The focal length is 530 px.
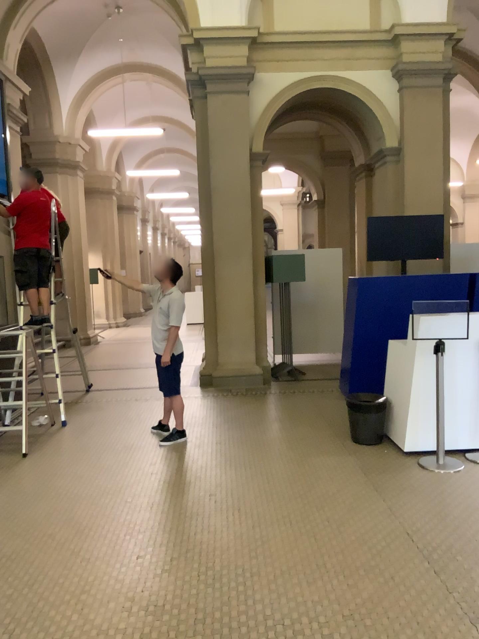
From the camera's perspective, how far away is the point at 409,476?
399 cm

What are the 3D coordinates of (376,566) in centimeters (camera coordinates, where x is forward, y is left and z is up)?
(280, -71, -130)

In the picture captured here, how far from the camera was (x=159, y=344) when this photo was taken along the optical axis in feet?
16.2

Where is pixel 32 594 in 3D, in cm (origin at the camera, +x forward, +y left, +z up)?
(268, 104, -139)

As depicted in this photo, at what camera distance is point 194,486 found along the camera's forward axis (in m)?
3.92

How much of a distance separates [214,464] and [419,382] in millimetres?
1776

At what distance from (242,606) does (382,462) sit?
6.99ft

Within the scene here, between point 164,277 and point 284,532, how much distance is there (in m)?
2.52

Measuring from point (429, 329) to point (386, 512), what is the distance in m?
1.63

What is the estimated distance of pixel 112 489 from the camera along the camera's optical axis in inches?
154

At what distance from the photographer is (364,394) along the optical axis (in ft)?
15.9

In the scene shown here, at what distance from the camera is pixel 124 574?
2814 mm

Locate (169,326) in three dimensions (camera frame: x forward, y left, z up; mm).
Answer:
(4879, 647, -86)

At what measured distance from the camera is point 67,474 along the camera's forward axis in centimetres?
423

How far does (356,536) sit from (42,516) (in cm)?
202

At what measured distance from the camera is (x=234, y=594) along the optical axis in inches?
103

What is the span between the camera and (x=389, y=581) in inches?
105
